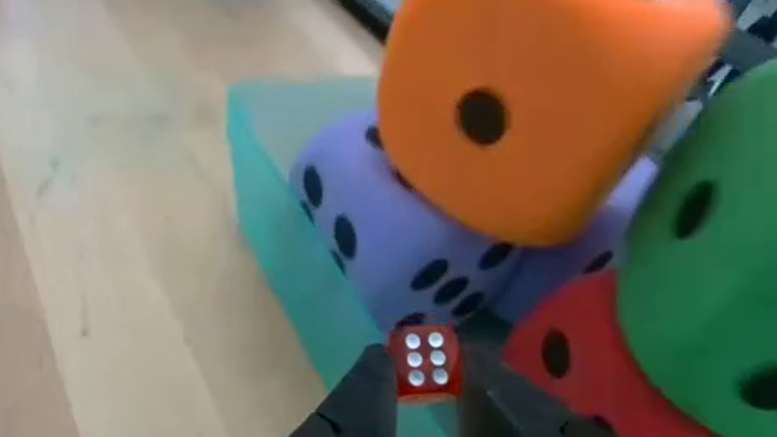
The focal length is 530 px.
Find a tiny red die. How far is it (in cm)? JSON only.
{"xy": [428, 361], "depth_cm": 10.2}
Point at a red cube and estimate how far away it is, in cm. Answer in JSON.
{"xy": [616, 388], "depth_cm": 15.9}
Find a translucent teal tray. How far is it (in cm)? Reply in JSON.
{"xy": [319, 291], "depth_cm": 19.9}
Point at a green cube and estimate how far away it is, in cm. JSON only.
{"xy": [764, 259], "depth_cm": 11.7}
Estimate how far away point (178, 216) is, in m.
0.268
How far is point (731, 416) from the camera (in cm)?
13.6
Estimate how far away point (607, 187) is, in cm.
15.8
